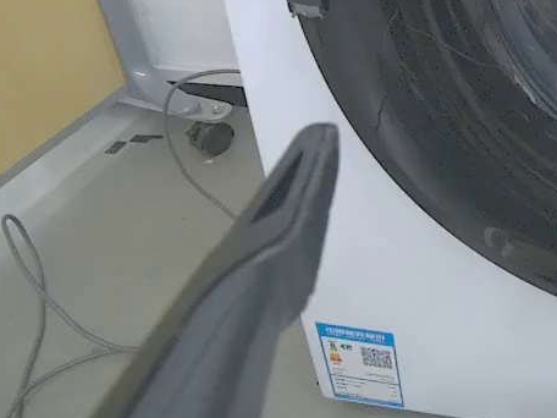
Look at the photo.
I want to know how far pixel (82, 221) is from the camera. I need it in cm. I'd estimate 98.9 centimetres.
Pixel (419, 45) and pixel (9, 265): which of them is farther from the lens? Pixel (9, 265) is further.
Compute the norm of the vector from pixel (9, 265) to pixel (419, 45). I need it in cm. About 77.7 centimetres, straight-line.
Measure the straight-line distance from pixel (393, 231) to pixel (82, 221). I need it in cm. It's about 65.9 centimetres.
